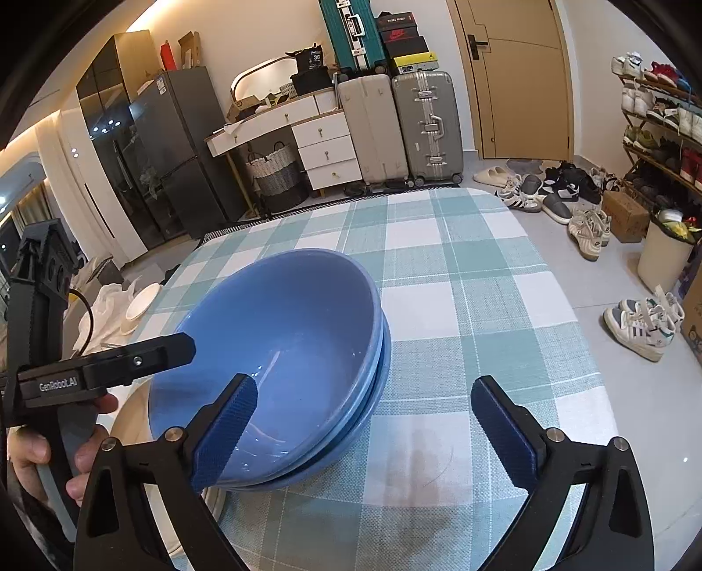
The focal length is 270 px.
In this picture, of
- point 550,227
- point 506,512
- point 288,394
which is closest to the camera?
point 506,512

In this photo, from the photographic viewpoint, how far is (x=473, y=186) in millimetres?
1675

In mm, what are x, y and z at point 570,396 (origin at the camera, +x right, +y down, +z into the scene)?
(191, 86, 181)

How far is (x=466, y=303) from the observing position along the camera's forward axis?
29.5cm

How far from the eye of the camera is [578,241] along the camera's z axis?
101.1cm

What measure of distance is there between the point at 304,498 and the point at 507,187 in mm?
1898

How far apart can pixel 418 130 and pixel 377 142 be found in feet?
0.969

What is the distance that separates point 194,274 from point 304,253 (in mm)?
456

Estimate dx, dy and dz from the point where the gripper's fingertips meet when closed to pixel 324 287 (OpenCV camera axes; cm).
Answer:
(-3.6, -5.0, 11.3)

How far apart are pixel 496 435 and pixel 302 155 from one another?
2.082m

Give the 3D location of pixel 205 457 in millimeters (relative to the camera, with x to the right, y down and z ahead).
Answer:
(-49, 48, 63)

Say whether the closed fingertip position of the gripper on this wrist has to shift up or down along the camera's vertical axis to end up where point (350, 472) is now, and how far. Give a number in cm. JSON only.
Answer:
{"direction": "down", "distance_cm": 10.7}

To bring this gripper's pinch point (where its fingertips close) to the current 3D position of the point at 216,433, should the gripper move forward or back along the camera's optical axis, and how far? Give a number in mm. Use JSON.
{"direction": "back", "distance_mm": 56}

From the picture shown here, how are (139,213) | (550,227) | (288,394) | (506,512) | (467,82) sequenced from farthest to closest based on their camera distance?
(139,213) → (467,82) → (550,227) → (288,394) → (506,512)

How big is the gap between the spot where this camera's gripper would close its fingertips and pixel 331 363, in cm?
12.1

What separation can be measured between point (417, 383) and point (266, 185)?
2142mm

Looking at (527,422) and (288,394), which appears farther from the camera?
(288,394)

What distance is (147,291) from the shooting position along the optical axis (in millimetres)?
652

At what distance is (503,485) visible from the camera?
0.506 ft

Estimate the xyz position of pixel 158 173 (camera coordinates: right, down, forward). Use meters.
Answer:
(-1.953, -1.227, 1.787)

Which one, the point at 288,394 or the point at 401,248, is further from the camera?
the point at 401,248

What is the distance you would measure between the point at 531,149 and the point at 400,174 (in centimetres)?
143.1

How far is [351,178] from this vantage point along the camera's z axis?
1.870m

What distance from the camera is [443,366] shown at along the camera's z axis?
9.75 inches

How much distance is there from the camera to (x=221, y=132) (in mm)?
1597

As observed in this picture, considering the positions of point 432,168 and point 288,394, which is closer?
point 288,394

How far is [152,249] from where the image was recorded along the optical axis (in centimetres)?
267.9
